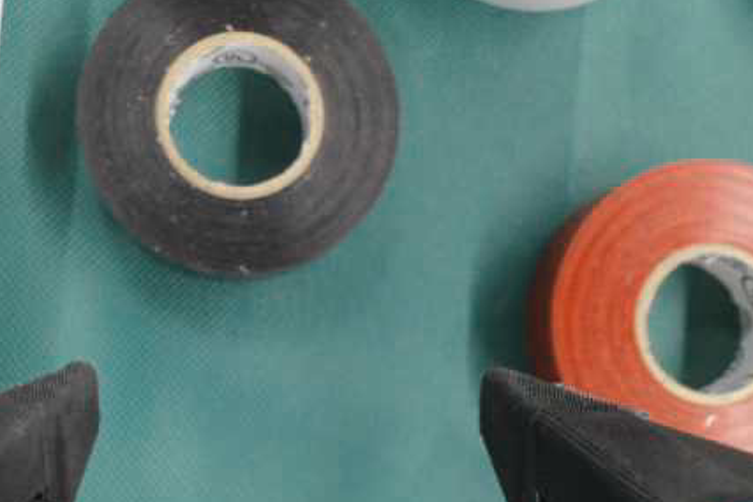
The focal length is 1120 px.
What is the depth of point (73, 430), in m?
0.15
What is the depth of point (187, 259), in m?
0.24
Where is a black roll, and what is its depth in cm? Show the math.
Pixel: (233, 11)
Endpoints: (98, 186), (378, 45)
Size in pixels = √((378 - 98)² + (186 - 45)²) = 313 px
Physical size ≈ 6.9 cm
Depth = focal length · physical size / size in pixels = 1120 · 6.9 / 313 = 24.7 cm
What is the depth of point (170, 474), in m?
0.26
